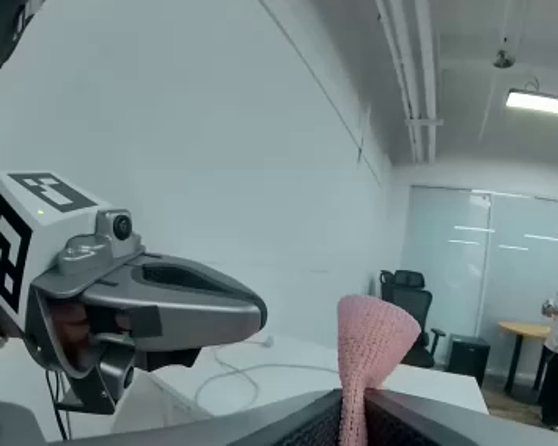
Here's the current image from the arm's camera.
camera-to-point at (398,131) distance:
10.4 ft
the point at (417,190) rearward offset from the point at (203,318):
9.0 ft
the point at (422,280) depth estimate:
6.7 ft
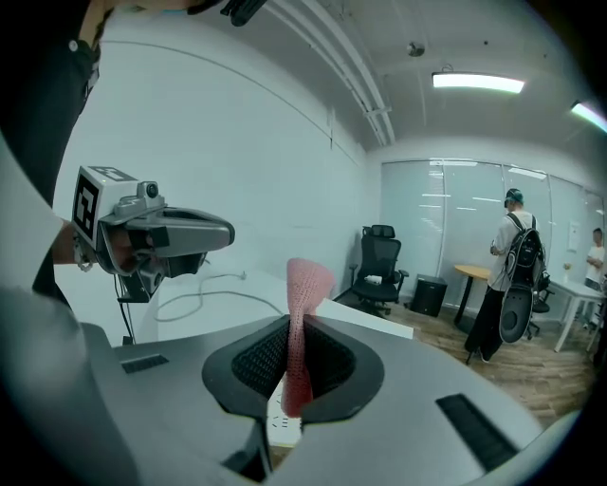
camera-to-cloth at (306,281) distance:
0.4 ft
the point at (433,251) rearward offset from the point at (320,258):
1.1 ft
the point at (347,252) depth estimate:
6.9 ft
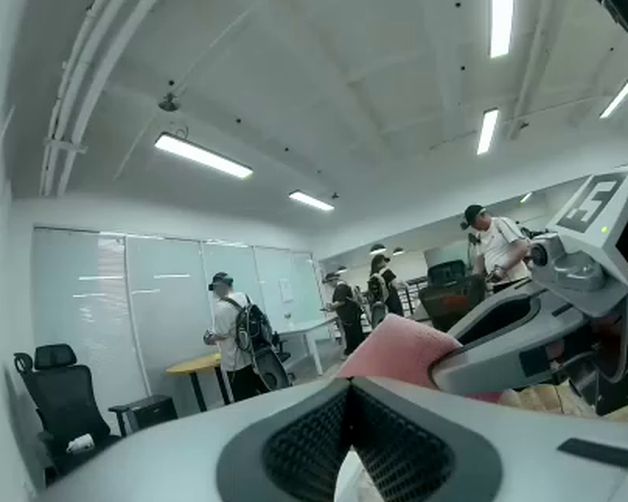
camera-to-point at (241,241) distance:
14.1 ft
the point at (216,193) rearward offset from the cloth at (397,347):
12.9 ft
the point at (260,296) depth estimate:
14.0 ft
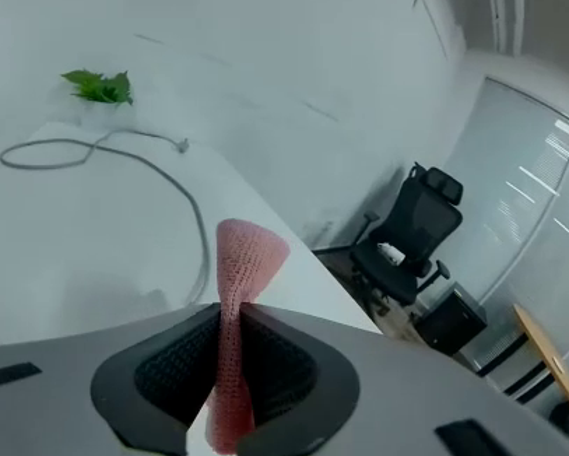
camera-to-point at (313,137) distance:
3.5 ft
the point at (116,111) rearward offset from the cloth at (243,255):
1.1 ft
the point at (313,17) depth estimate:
2.1 ft
